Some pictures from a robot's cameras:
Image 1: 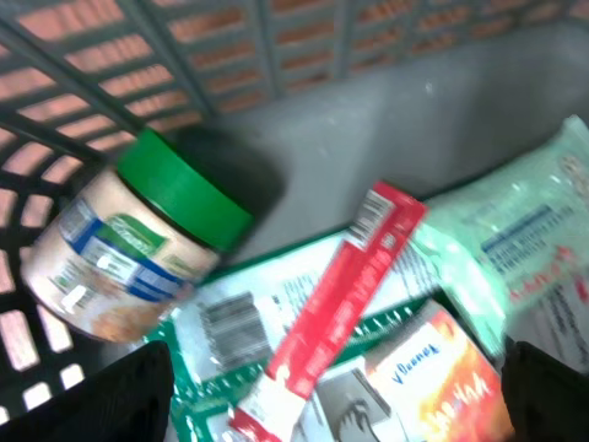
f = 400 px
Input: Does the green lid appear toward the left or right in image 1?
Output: left
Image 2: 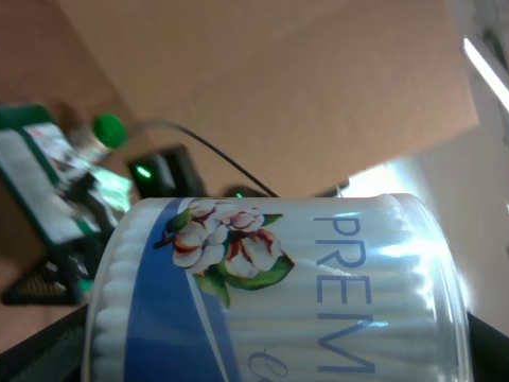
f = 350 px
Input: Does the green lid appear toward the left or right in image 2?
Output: left
